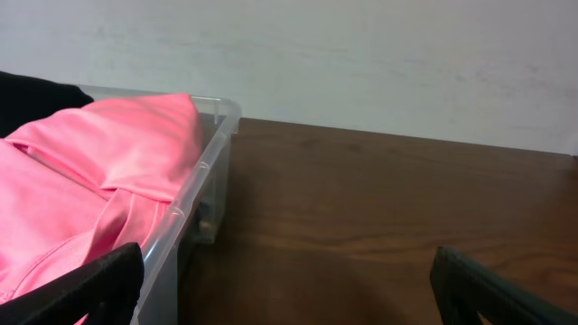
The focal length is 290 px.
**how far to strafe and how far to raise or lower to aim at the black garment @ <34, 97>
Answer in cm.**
Left by 20.9 centimetres, up by 1.9 centimetres.

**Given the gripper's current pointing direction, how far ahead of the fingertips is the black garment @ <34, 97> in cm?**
16.6 centimetres.

